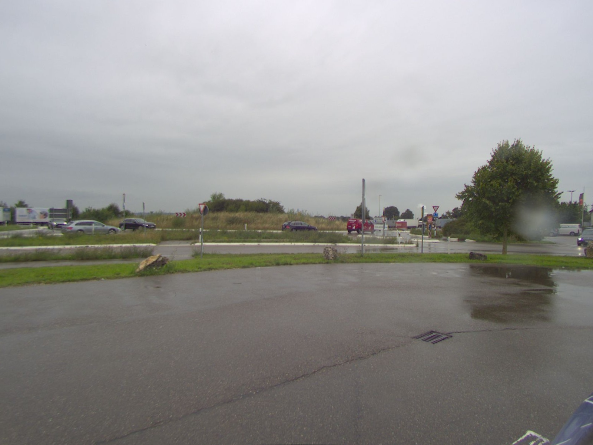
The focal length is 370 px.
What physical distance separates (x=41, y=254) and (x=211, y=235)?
52.9ft

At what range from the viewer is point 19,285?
756 centimetres

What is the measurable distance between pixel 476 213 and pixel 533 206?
8.25ft

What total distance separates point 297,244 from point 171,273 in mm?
21241

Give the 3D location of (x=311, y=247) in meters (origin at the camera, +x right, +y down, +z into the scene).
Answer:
(1.17, 1.85, 27.98)

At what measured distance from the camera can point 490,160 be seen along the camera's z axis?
18.8 meters

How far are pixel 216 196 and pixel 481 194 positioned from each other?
5902 cm

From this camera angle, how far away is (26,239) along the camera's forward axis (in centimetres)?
2743

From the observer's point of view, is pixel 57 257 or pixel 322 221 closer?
pixel 57 257

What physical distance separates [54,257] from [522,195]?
76.8ft

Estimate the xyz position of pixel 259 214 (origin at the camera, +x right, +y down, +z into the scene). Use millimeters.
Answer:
(-5865, -1204, 58259)

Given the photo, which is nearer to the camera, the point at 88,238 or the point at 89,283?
the point at 89,283

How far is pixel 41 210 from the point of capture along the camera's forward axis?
69630 millimetres

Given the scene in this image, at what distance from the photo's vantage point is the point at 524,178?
685 inches

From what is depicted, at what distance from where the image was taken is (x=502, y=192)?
681 inches

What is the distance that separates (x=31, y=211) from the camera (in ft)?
227

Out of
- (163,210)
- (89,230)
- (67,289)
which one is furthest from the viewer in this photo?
(163,210)

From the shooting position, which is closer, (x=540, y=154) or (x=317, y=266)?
(x=317, y=266)

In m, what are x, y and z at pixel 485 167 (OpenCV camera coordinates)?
(9.98, -2.78, 19.25)

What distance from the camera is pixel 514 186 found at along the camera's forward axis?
55.4ft

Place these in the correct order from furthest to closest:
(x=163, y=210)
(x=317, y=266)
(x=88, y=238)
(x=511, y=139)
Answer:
(x=163, y=210), (x=88, y=238), (x=511, y=139), (x=317, y=266)

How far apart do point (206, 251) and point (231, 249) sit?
10.6ft

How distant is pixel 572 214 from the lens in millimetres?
63387
